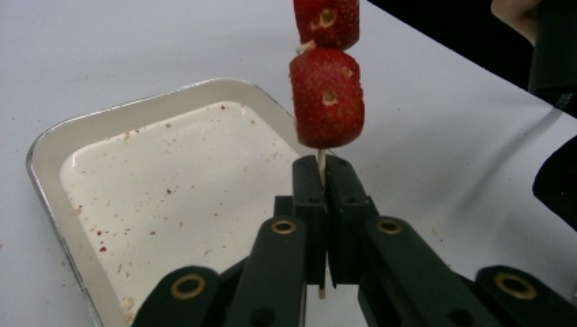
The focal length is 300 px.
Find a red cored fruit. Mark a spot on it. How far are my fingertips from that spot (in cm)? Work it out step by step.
Where the fingertips would meet: at (315, 180), depth ≈ 11.2 cm
Red cored fruit: at (325, 71), depth ≈ 8.0 cm
Ahead = object depth − fingertip depth = 8.0 − 11.2 = -3.2 cm
Right of the fingertips ≈ 0.0 cm
Down from the fingertips ≈ -3.1 cm
Total distance = √(ahead² + right² + down²) = √((-3.2)² + 0.0² + (-3.1)²) = 4.5 cm
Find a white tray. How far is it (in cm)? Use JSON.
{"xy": [161, 172], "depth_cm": 18.0}
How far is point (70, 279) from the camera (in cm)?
13.5
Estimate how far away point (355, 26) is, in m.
0.088
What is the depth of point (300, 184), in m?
0.087
